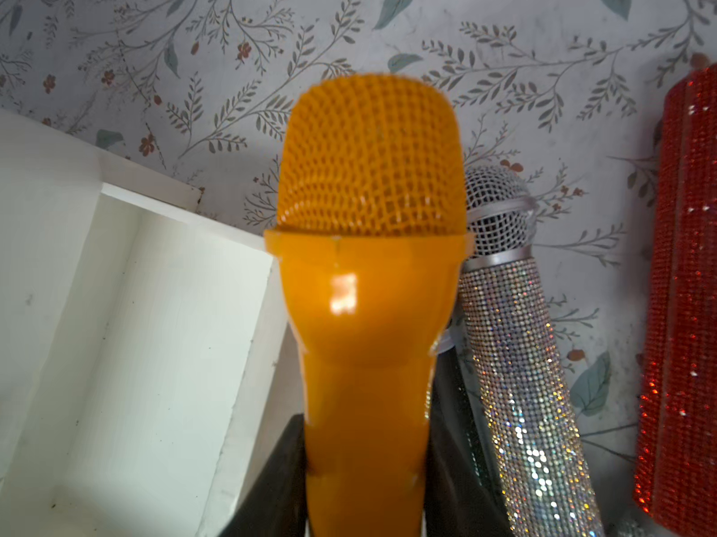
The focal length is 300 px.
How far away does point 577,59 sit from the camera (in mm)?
171

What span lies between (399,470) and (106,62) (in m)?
0.38

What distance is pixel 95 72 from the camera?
27.5 cm

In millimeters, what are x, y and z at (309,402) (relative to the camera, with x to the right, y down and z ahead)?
(-12, 31, 75)

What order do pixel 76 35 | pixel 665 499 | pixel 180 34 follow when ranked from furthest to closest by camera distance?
1. pixel 76 35
2. pixel 180 34
3. pixel 665 499

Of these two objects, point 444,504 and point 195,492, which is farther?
point 195,492

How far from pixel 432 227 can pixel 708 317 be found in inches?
5.85

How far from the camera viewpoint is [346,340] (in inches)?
2.50

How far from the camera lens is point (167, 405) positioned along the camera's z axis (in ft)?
0.73

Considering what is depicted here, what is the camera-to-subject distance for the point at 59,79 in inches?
11.33

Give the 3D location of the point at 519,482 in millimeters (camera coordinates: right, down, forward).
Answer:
(73, 91, 136)

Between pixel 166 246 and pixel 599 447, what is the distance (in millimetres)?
300

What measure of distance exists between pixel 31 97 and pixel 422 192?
428 mm

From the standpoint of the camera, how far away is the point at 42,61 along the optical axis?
296mm

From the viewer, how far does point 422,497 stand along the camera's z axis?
3.13 inches

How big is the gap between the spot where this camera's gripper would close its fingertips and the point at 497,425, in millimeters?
82

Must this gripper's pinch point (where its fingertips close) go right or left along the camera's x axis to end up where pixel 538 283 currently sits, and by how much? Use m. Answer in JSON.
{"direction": "right", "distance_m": 0.081}

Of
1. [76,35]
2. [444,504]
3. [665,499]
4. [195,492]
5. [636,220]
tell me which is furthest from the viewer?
[76,35]

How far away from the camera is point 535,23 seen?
17.8 centimetres

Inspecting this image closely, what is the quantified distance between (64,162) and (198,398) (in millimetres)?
154

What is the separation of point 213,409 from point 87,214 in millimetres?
137

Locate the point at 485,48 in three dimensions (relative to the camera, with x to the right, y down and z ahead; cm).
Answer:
(8.0, -12.9, 18.5)

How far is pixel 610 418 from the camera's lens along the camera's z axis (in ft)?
0.51

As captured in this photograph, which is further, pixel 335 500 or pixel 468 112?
pixel 468 112

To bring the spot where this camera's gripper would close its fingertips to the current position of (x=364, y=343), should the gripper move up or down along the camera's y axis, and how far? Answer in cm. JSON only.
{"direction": "up", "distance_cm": 3.5}

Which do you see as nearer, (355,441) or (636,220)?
(355,441)

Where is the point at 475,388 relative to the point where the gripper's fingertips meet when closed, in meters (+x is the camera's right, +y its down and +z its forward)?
(0.065, 0.016, 0.078)
